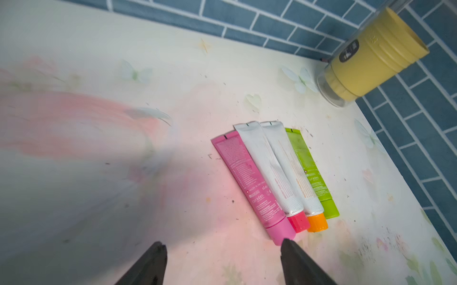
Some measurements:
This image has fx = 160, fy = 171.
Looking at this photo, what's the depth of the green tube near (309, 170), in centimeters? around 24.8 cm
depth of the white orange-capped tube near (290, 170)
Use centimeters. around 23.4 cm
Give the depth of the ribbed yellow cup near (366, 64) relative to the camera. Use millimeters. around 326 mm
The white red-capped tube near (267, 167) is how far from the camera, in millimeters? around 217 mm
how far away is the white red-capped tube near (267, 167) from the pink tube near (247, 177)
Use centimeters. around 3.3 cm
